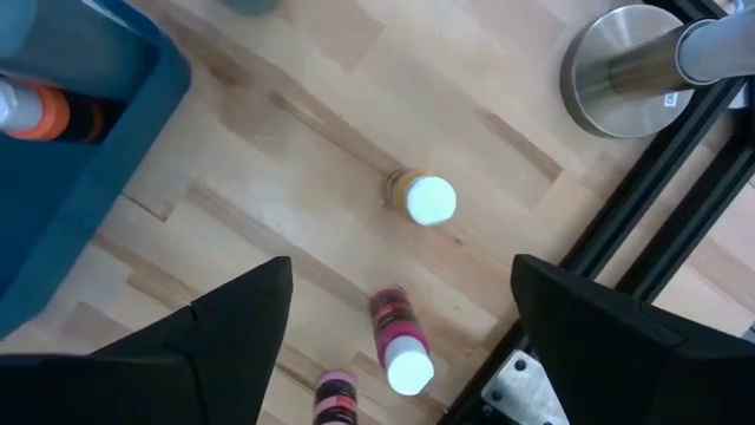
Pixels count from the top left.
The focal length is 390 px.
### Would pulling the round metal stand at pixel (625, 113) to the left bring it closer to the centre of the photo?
Yes.

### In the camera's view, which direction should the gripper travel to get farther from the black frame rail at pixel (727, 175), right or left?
Left.

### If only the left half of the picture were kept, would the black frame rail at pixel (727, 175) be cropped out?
Yes.

